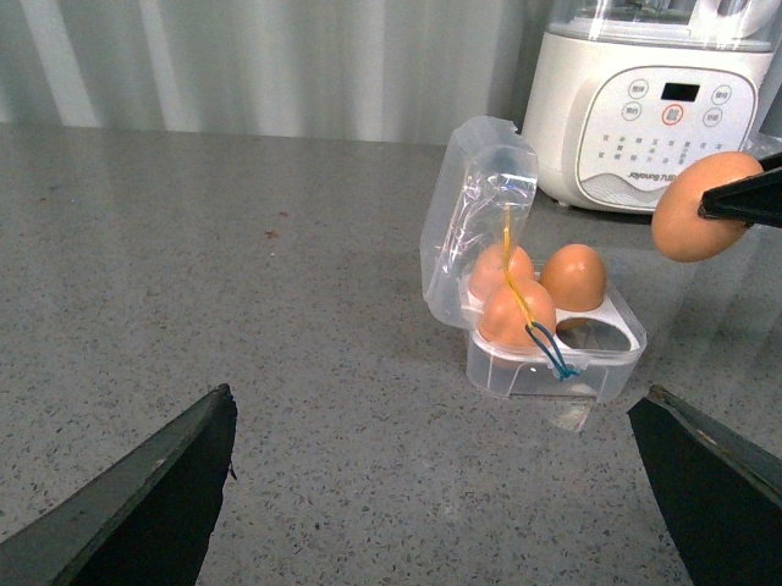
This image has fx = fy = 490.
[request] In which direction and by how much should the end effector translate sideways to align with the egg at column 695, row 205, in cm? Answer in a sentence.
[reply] Laterally, the egg at column 695, row 205 lies away from the gripper tips by 13.9 cm right.
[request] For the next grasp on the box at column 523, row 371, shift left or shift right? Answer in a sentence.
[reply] To bring the tool in line with the box at column 523, row 371, nudge it right.
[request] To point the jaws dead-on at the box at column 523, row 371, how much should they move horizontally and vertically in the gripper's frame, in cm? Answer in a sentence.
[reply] Aligning the claw with the box at column 523, row 371 in the gripper's own frame takes 6.4 cm right and 9.8 cm down.
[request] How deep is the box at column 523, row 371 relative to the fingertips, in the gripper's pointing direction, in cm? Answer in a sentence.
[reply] Moving straight along its axis, the tool tip reaches the level of the box at column 523, row 371 after 13.4 cm.
